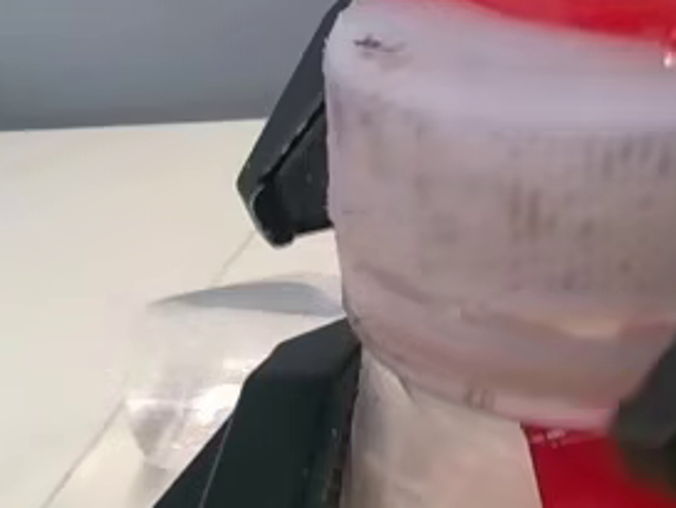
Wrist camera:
Question: From this vantage point, how far off is the surface at x=375, y=201 (mm)?
Answer: It's about 64 mm away.

Question: The surface at x=375, y=395 — depth (mm)?
Answer: I'd say 75 mm.

Question: Checking: how far is the surface at x=501, y=38 from my camera right now (mm)?
Answer: About 62 mm.

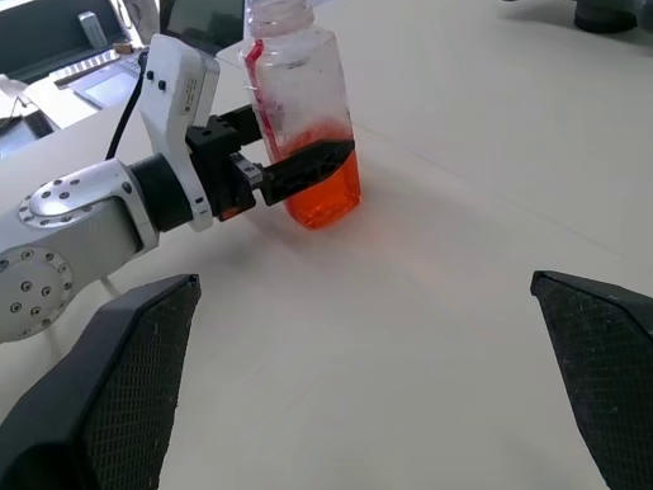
Question: From this vantage point, how far off is the surface at x=96, y=67 (mm)?
Answer: It's about 1098 mm away.

Question: The surface at x=434, y=423 — depth (mm)?
Answer: I'd say 251 mm.

Question: Checking: how far is the surface at x=282, y=221 from my camera right now (mm)?
Answer: About 386 mm.

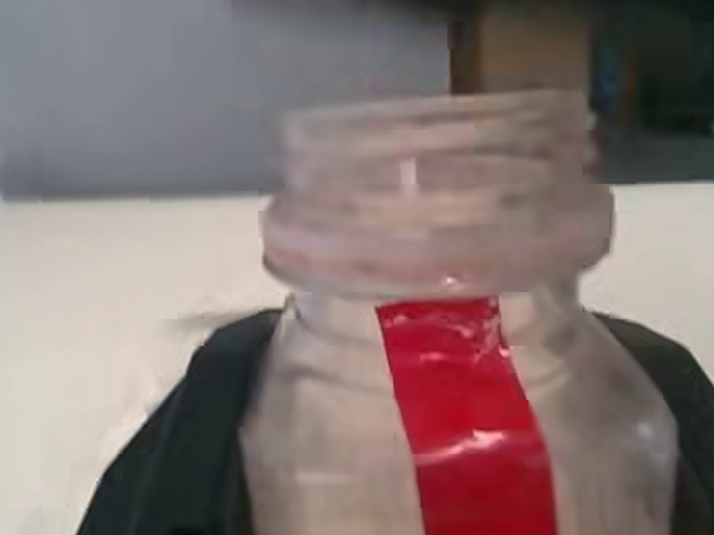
Question: From this vantage point, how far off is the surface at x=113, y=410 (mm)?
Answer: It's about 364 mm away.

Question: The surface at x=264, y=475 — depth (mm)?
Answer: I'd say 67 mm.

Question: Checking: how far is the surface at x=7, y=129 from my camera right now (mm)?
Answer: About 795 mm.

